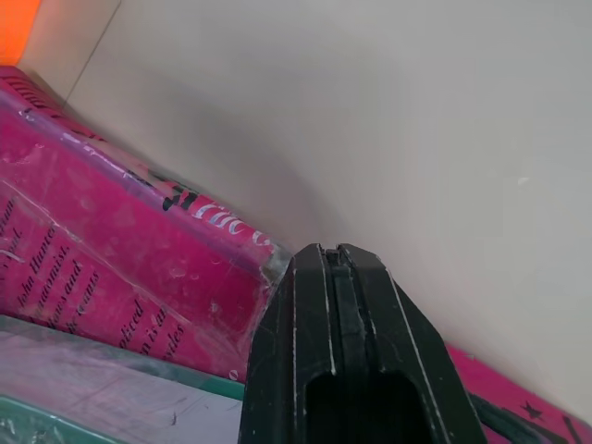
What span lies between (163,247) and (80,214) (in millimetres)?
33

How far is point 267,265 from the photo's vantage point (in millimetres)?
101

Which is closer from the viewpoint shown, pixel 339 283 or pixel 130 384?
pixel 339 283

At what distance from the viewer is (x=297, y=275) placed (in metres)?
0.071

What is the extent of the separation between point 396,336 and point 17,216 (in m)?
0.140

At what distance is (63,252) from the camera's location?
0.125m

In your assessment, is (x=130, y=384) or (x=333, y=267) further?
(x=130, y=384)

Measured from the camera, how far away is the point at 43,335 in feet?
0.421

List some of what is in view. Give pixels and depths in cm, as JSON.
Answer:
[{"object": "magenta-pink book", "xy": [111, 269], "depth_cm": 12.0}]

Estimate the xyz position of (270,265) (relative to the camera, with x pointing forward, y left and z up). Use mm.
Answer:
(101, 6, -12)

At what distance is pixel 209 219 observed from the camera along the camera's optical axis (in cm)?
10.8

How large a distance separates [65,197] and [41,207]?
1.3 cm

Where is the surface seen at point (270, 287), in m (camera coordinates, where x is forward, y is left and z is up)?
(0.101, 0.006, -0.018)

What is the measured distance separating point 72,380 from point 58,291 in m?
0.033

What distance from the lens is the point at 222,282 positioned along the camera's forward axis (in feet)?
0.349

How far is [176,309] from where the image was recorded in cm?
11.4

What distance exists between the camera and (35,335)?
0.129 m
